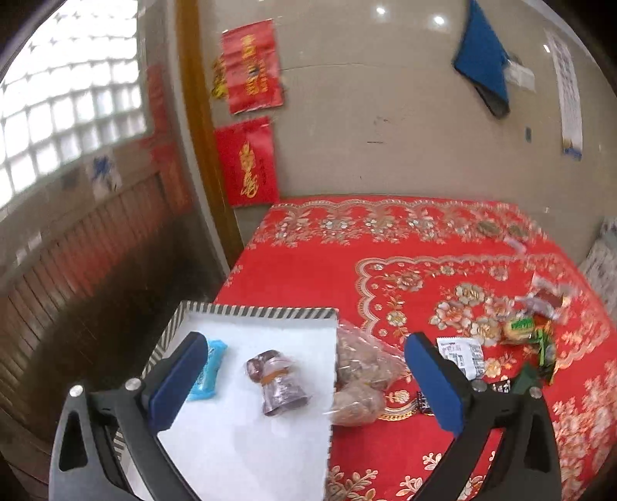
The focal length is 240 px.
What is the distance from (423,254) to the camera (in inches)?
16.10

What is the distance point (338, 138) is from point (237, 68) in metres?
0.363

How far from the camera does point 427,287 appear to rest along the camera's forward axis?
0.339 m

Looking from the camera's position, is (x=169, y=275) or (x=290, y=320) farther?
(x=169, y=275)

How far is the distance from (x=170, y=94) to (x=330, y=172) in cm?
51.3

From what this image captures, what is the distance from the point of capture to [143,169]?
0.406 m

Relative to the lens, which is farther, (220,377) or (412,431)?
(220,377)

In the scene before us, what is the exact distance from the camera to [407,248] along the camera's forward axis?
0.427m

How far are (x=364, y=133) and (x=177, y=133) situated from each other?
50.9 cm

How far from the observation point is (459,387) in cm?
6.1

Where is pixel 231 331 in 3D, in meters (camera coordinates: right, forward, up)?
(-0.101, 0.309, -0.091)

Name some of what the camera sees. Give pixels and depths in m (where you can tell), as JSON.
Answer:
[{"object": "bench", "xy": [309, 270], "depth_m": 0.405}, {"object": "blue packet", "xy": [210, 370]}, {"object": "purple wrapped snack", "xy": [276, 382], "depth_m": 0.210}, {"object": "white tray", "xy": [247, 416], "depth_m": 0.211}]

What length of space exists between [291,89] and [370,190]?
1.219 ft

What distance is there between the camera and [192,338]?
95 mm

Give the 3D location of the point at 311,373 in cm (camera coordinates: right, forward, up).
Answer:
(0.7, 24.9, -12.3)

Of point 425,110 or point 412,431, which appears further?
point 425,110

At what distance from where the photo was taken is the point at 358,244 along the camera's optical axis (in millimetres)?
452

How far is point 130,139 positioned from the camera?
1.139 ft
